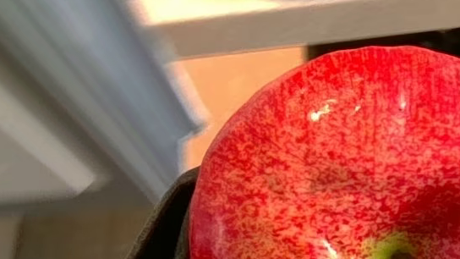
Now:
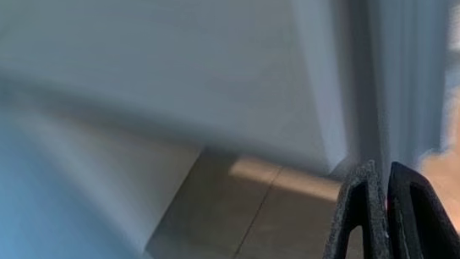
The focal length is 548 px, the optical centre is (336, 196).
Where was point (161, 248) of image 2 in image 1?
out of view
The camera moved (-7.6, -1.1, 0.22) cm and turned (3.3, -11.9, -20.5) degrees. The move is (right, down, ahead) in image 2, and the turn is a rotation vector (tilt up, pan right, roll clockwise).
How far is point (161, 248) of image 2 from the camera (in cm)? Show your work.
Same point in image 1: out of view, so can't triangulate
Estimated depth ≈ 132.8 cm
